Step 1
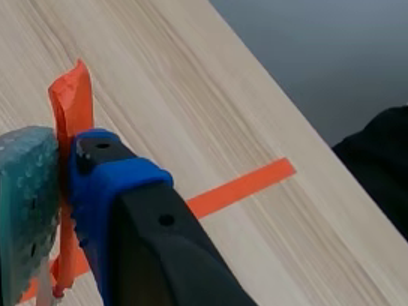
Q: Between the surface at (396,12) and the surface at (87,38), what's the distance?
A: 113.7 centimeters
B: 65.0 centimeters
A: B
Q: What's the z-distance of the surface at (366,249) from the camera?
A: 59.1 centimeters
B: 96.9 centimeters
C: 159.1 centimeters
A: A
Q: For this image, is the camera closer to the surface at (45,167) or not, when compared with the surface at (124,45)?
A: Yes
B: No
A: A
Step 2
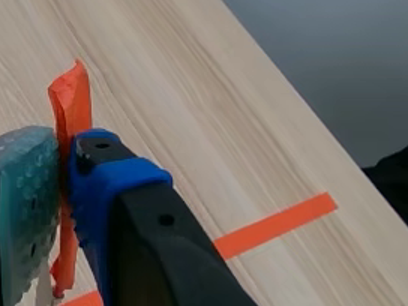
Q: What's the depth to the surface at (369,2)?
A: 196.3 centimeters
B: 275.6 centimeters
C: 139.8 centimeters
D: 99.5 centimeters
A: D
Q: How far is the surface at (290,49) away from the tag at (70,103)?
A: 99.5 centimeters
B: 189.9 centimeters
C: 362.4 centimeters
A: A
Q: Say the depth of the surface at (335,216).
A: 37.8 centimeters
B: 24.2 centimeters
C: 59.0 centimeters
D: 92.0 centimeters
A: C
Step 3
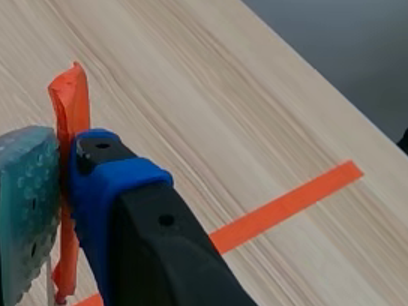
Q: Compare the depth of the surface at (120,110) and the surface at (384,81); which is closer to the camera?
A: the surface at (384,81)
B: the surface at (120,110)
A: B
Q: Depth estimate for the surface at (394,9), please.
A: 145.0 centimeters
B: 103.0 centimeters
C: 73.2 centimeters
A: B
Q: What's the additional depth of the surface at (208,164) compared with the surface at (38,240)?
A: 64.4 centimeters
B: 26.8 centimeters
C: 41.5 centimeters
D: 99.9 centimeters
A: C
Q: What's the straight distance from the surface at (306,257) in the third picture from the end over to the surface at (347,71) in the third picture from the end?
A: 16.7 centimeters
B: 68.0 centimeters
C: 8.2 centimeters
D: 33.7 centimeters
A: B
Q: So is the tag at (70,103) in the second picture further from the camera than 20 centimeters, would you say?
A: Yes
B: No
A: B
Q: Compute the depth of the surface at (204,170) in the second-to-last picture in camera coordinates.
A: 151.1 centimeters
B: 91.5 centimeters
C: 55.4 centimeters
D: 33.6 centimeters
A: C
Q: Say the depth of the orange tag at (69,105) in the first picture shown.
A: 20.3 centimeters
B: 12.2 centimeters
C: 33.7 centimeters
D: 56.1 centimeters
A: B
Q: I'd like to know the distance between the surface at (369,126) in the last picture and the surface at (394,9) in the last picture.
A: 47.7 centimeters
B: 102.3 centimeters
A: A
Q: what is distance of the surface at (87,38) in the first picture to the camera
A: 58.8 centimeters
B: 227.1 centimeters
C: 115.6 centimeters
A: A
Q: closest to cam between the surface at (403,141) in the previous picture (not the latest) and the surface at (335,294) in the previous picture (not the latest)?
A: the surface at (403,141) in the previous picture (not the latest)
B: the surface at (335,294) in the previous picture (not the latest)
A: B
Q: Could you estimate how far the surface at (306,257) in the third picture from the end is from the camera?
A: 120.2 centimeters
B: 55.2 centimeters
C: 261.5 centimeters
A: B
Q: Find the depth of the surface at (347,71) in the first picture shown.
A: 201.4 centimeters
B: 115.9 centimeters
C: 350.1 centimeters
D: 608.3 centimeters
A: B
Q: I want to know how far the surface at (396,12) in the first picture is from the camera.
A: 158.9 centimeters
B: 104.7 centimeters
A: B
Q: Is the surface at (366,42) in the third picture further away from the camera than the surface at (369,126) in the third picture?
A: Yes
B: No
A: A
